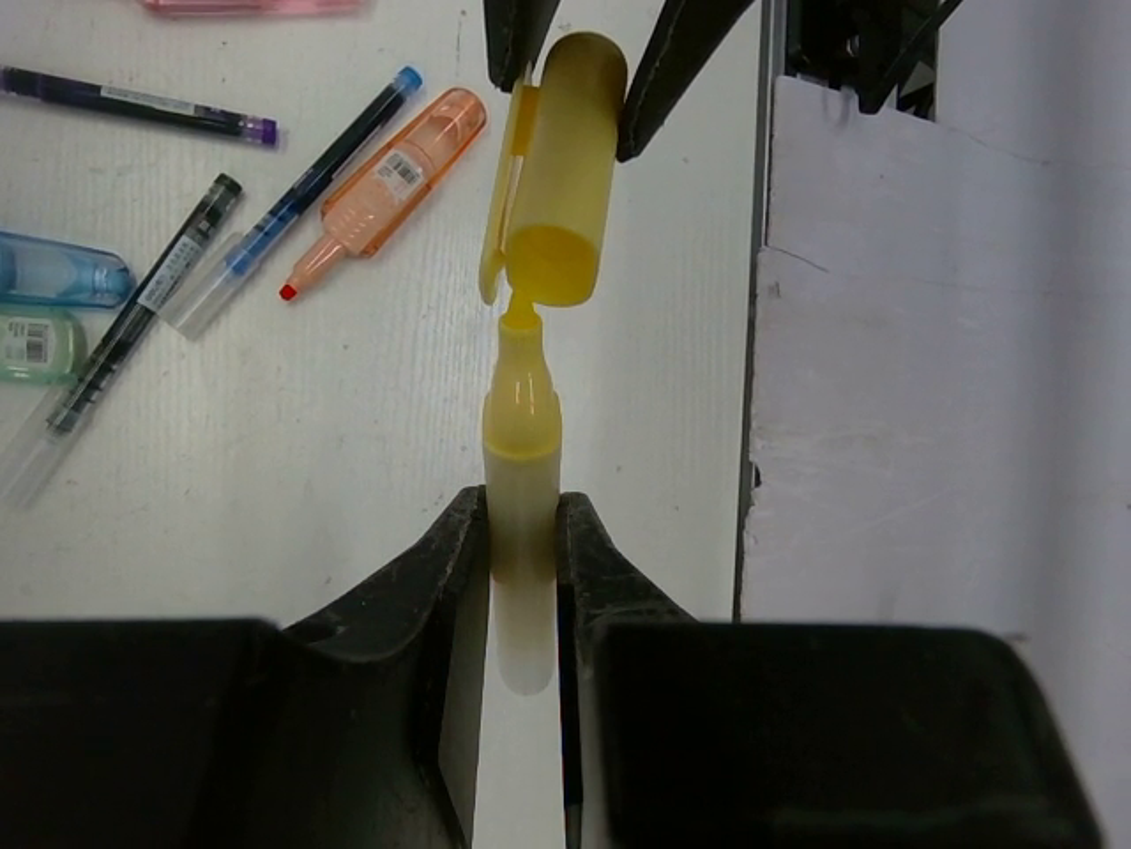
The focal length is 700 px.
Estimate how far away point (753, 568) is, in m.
0.361
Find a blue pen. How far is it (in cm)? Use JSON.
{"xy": [202, 299], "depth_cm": 25.9}
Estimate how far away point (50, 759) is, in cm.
3.0
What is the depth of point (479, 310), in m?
0.305
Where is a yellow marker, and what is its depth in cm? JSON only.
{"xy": [543, 225], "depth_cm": 10.2}
